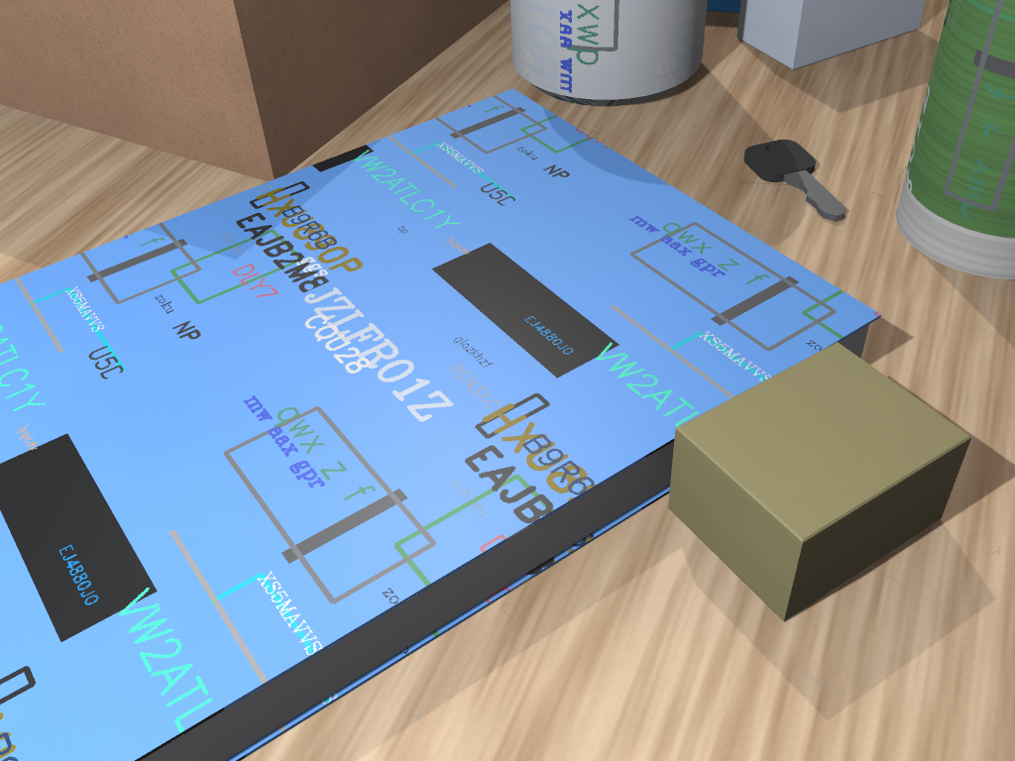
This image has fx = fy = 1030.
Prompt: Checking: how far is the block located at (x=813, y=476) from the key located at (x=794, y=172)?
Response: about 16.8 cm

Prompt: How far is the key located at (x=794, y=172) from me, looking through this camera?
Response: about 35.8 cm

Prompt: Identify whichever of point (x=574, y=100) and the block located at (x=813, y=476) lies farther from the camera.
Response: point (x=574, y=100)

Prompt: I'm wondering how far point (x=322, y=411) is from point (x=534, y=269).
Response: about 7.8 cm

Prompt: what depth is point (x=322, y=411) at
Response: about 25.6 cm

Prompt: How far away from the viewer does point (x=294, y=537) sit?
Response: about 22.7 cm

Prompt: What's the distance from my viewpoint to point (x=4, y=19)?
Response: about 39.1 cm

Prompt: quick q: point (x=534, y=269) farther from cam than point (x=232, y=720)? Answer yes or no.
Response: yes

